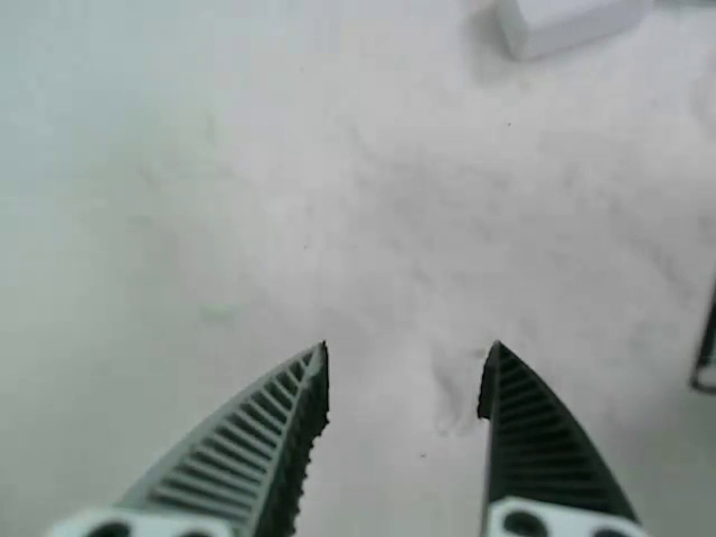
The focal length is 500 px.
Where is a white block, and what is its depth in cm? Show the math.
Location: (559, 22)
Edges: (501, 30), (628, 30)
Size in the image = 628 - 501 = 127 px
True size ≈ 4.4 cm
Depth = focal length · true size / size in the image = 500 · 4.4 / 127 = 17.3 cm
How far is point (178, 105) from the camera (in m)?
0.209
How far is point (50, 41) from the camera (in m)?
0.227
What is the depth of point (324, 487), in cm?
17.2
